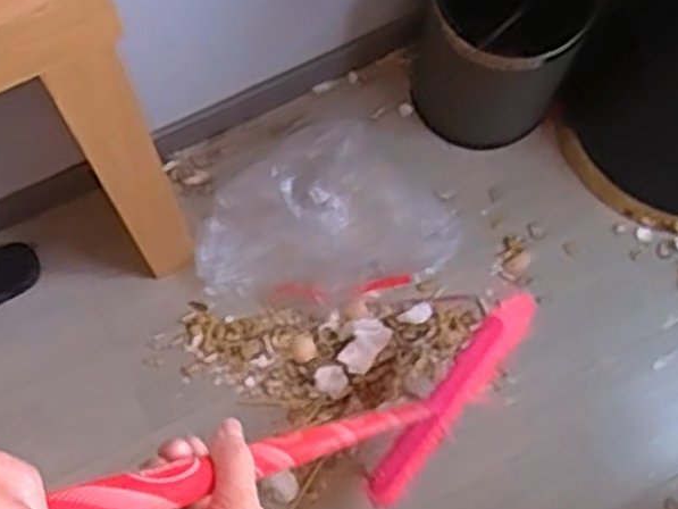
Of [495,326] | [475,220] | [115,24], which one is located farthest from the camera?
[475,220]

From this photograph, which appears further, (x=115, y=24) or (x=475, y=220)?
(x=475, y=220)

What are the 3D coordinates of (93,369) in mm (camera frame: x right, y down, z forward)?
(-366, 173, 1292)

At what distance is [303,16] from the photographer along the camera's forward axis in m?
1.23

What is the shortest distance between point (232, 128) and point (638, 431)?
747 mm

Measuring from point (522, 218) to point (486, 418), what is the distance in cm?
30.1

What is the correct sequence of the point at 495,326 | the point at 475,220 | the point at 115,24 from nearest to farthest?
the point at 115,24, the point at 495,326, the point at 475,220

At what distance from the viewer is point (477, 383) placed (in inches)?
43.43

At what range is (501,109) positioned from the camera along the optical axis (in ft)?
4.40

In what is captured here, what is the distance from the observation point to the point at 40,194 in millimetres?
1333

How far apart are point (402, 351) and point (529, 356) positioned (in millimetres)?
179

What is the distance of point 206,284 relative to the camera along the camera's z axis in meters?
1.32

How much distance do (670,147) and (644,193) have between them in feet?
0.23

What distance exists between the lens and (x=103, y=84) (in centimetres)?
84.2

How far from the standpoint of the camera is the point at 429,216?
1253 millimetres

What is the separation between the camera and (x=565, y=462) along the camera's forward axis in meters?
1.21

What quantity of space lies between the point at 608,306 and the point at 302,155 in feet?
1.57

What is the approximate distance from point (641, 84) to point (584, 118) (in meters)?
0.09

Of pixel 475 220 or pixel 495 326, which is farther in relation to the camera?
pixel 475 220

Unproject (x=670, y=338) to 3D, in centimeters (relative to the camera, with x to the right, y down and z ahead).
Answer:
(45.7, 11.8, 124.0)

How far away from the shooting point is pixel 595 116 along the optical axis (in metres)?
1.31

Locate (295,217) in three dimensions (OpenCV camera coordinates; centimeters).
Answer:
(-6.3, -5.1, 129.1)
